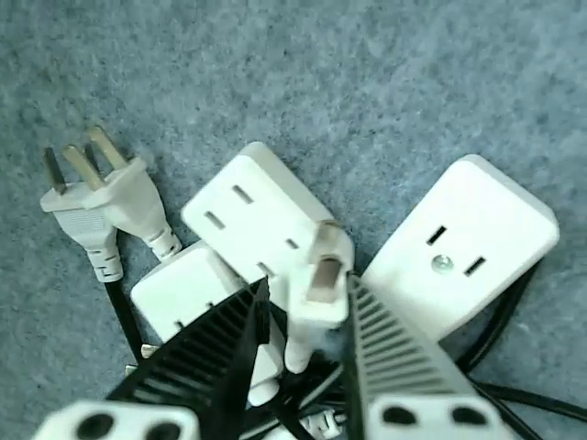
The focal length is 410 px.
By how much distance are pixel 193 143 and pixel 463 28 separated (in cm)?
8.5

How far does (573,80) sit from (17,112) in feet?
0.583

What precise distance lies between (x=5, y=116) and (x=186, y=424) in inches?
5.63

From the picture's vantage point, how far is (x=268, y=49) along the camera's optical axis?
11.9cm

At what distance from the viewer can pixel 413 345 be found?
0.091 meters

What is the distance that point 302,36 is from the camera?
115 millimetres

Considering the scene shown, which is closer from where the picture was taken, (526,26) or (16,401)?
(526,26)

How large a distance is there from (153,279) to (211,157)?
0.046 m

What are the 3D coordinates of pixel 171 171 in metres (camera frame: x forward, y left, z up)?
(0.144, 0.042, 0.017)

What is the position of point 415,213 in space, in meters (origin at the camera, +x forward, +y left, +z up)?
(0.109, -0.032, 0.002)

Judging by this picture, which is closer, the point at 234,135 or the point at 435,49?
the point at 435,49

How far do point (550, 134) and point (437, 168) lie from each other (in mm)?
29

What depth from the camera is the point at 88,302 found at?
0.594 ft

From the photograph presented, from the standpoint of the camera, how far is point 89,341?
7.51 inches

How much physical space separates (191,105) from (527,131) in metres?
0.097

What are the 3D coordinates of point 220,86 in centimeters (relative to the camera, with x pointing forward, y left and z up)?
(12.6, 2.2, 4.1)

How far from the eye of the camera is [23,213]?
6.75 inches

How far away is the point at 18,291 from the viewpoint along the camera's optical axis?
0.191 metres

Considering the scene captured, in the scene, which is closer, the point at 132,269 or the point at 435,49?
the point at 435,49

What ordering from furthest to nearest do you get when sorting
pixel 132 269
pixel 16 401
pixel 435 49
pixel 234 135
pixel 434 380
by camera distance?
1. pixel 16 401
2. pixel 132 269
3. pixel 234 135
4. pixel 435 49
5. pixel 434 380

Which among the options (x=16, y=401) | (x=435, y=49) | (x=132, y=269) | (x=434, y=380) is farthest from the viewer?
(x=16, y=401)

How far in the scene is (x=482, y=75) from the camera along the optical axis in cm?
10.7

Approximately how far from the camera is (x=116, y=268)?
0.530 ft
